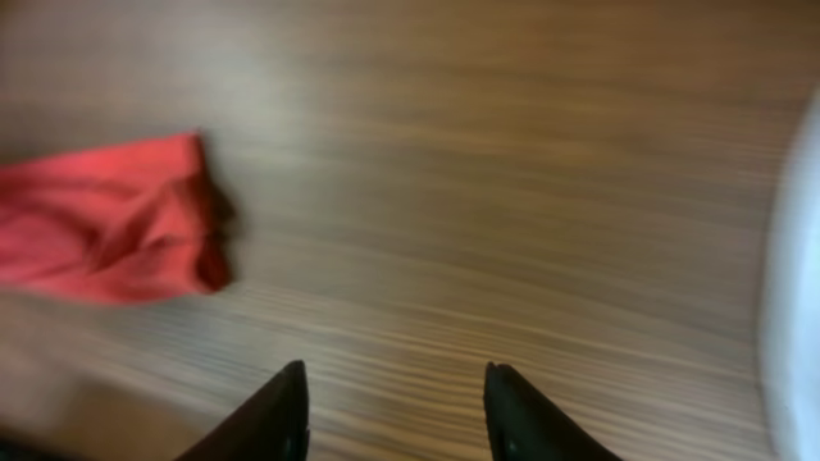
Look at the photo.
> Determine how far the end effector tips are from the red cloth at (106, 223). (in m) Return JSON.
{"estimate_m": 0.376}
